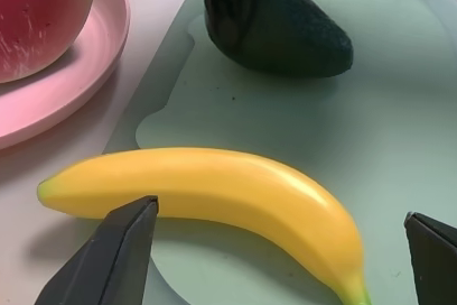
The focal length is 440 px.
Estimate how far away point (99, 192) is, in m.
0.196
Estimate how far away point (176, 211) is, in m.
0.207
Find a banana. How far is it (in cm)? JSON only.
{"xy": [251, 192], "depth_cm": 20.0}
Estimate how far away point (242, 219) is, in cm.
20.4
